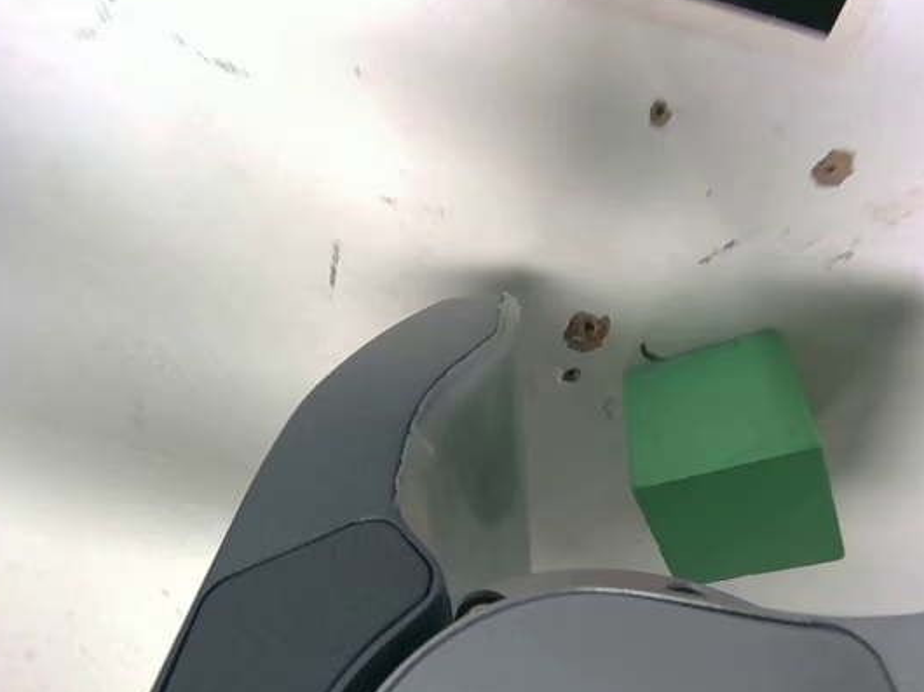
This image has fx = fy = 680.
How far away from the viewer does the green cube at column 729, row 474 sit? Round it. Looks like 14 centimetres.
